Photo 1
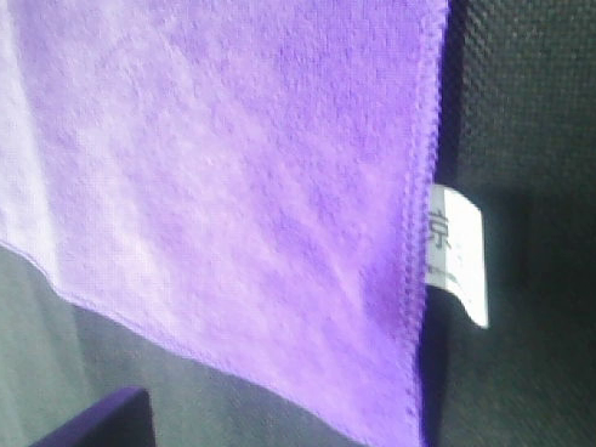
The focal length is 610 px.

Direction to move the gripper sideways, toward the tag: right.
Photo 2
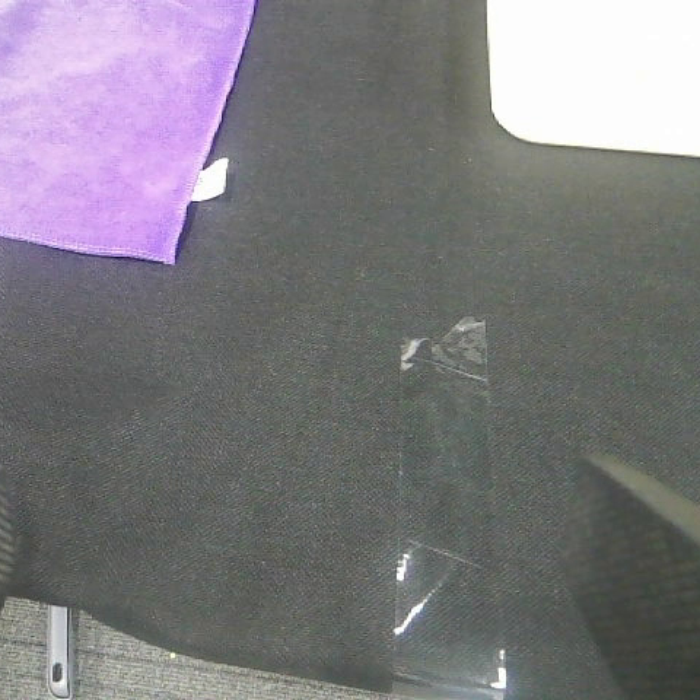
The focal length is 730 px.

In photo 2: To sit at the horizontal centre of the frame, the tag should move right.
